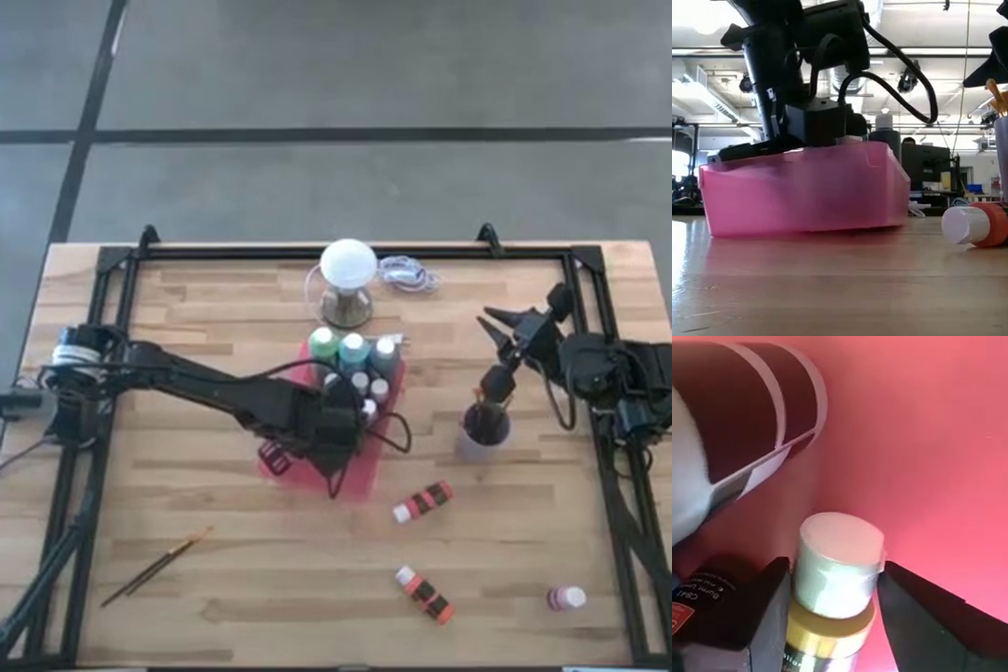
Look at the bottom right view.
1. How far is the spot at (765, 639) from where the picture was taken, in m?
0.068 m
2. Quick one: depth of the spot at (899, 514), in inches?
4.4 in
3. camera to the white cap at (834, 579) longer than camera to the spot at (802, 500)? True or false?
false
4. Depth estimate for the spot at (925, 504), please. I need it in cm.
10.9 cm
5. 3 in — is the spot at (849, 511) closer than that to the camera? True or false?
false
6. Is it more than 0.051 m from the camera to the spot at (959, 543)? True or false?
true
